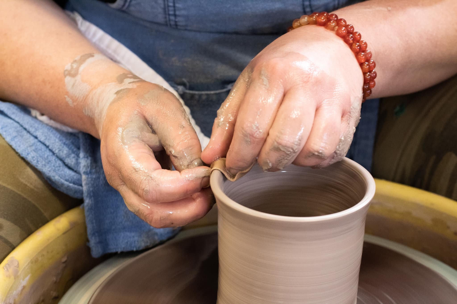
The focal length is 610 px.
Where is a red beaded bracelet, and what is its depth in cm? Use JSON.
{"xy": [348, 40], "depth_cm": 49.6}
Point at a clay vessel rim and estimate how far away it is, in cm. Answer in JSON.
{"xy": [242, 209], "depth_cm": 41.0}
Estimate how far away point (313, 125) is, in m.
0.43
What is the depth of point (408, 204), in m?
0.61
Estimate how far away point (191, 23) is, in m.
0.64
